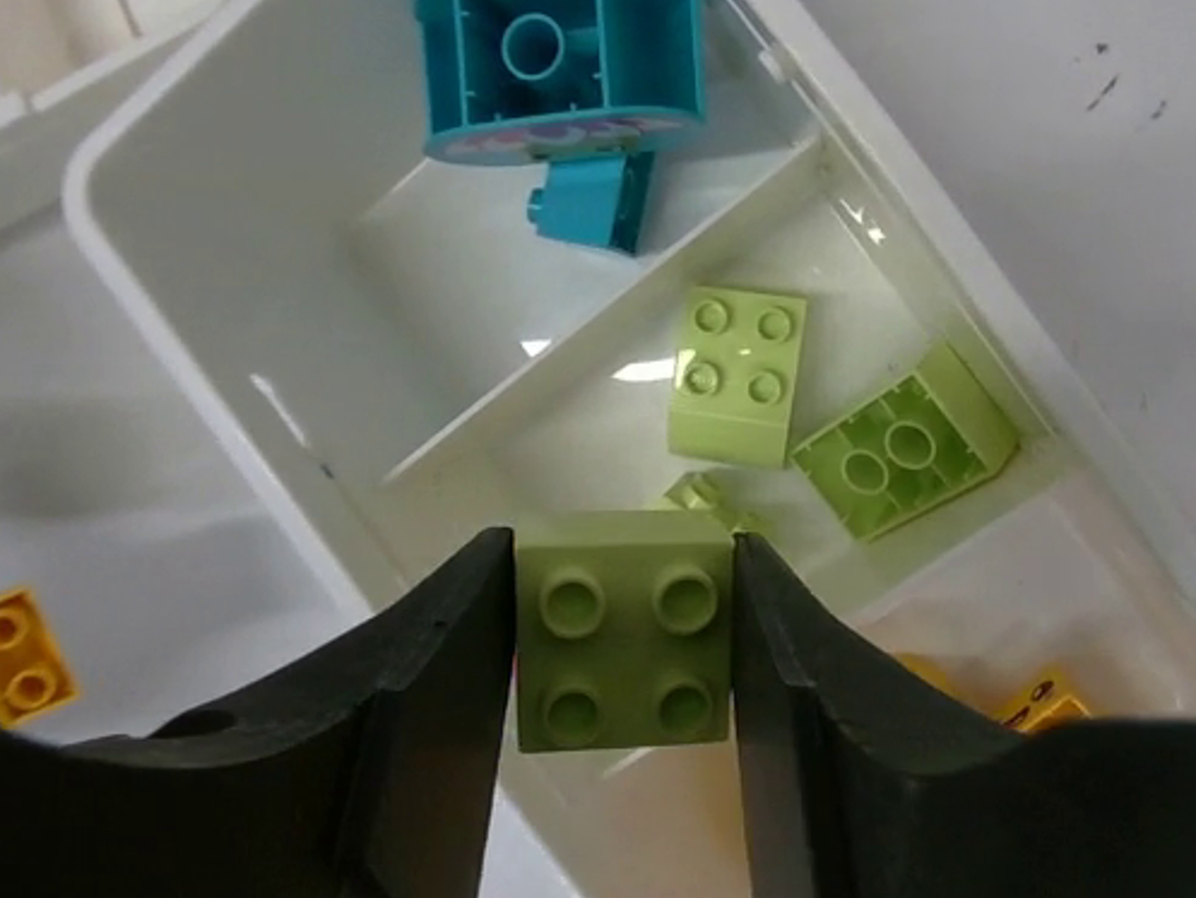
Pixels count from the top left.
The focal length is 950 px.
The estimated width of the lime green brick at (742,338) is 3cm.
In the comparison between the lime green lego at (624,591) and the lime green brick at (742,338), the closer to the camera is the lime green lego.
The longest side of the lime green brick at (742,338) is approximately 4cm.
